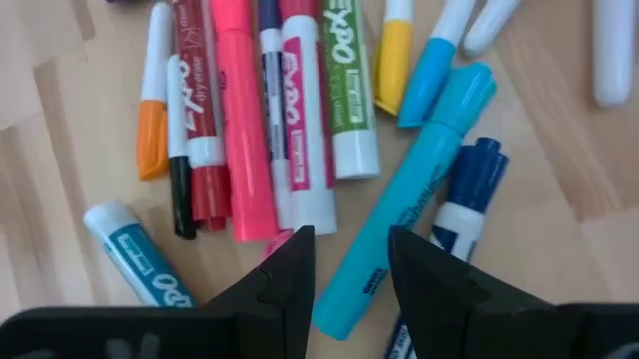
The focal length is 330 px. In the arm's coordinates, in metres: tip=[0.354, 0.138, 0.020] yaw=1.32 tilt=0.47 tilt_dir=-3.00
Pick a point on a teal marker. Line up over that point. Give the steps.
Teal marker: pixel (405, 199)
Where the gripper would land: (357, 232)
Error right in the picture ≈ 0.020 m
Error up in the picture ≈ 0.012 m
Picture right, in the arm's axes = (cos(yaw), sin(yaw)) = (cos(1.32), sin(1.32)) = (0.248, 0.969)
Picture up, in the arm's axes = (-sin(yaw), cos(yaw)) = (-0.969, 0.248)
Move = error right × picture right + error up × picture up = 0.020 × (0.248, 0.969) + 0.012 × (-0.969, 0.248) = (-0.007, 0.022) m
Target = tip + move = (0.354, 0.138) + (-0.007, 0.022) = (0.347, 0.160) m
Length of the move = √((-0.007)² + 0.022²) = 0.023 m
Lined up before the move (within 0.02 m)? 0.023 ≥ 0.02, so no
